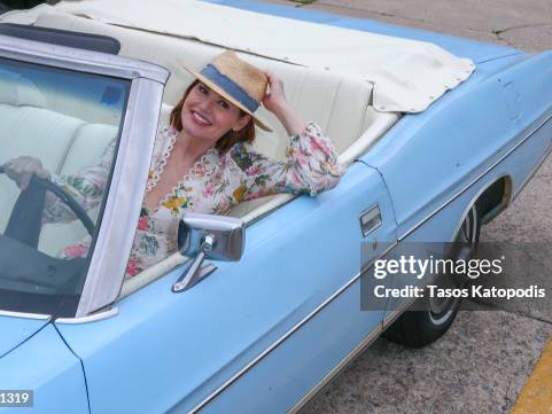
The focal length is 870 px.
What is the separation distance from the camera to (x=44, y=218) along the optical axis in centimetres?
193

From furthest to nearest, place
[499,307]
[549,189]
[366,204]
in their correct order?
1. [549,189]
2. [499,307]
3. [366,204]

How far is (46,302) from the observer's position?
1.78m

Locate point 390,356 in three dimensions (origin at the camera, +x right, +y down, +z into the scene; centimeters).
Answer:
(45, 58, 339)

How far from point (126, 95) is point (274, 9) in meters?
2.29

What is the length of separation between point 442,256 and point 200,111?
44.3 inches

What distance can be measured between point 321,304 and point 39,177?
2.68 feet

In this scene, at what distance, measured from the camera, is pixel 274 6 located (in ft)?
13.9

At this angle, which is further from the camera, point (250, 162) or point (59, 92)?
point (250, 162)

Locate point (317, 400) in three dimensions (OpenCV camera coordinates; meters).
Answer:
(0.15, 0.69, 3.10)

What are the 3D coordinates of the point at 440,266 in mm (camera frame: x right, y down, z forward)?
(599, 218, 3166)

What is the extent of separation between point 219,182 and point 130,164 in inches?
26.8

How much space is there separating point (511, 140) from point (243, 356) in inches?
68.9

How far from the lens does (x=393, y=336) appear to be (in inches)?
132

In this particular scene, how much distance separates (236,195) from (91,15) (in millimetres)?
1468

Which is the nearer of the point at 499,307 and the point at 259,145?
the point at 259,145

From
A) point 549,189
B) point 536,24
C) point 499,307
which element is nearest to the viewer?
point 499,307

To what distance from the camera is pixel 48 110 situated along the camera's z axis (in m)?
2.09

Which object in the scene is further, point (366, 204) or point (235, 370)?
point (366, 204)

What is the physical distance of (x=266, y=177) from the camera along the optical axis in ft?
8.51

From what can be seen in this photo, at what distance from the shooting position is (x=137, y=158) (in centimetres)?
193

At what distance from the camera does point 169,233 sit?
2463 millimetres

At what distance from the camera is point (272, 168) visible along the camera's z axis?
260cm
